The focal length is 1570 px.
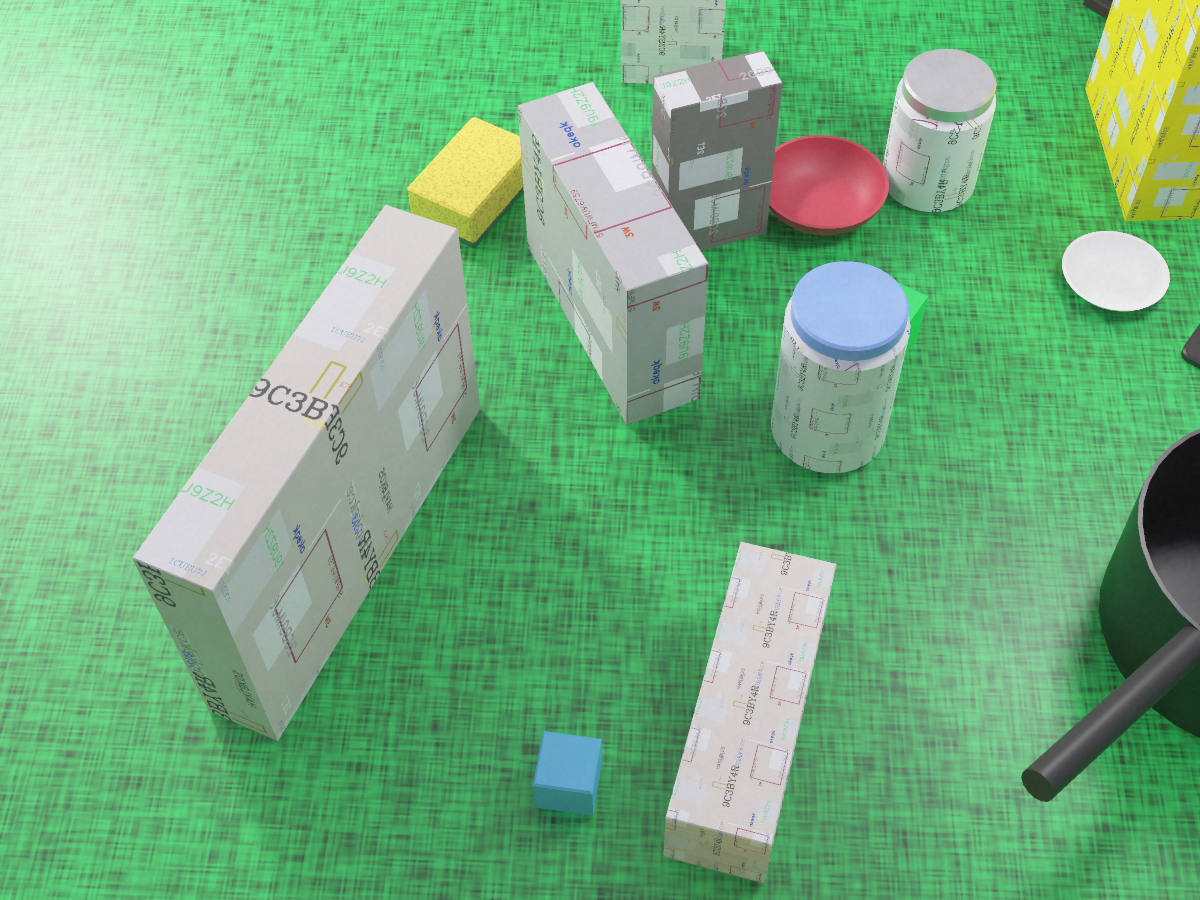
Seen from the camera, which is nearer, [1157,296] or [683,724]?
[683,724]

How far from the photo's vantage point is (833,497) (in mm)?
1178

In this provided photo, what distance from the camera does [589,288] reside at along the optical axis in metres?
1.18

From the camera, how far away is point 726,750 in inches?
39.00

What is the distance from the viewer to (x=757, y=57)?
120.8 cm

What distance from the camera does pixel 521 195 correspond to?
1.36 metres

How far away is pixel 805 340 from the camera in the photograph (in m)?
1.08

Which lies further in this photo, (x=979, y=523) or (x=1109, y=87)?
(x=1109, y=87)

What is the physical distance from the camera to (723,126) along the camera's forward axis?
47.61 inches

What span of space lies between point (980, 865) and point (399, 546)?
18.26 inches

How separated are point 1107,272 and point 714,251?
12.77 inches

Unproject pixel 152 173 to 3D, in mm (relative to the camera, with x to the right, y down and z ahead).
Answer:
(-394, -243, 1381)

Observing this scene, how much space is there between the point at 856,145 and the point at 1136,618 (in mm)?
499

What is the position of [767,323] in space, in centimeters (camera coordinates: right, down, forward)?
(13.6, -10.3, 127.5)

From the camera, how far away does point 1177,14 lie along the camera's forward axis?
1.20 m

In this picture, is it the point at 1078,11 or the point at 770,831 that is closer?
the point at 770,831

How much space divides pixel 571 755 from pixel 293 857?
0.635ft
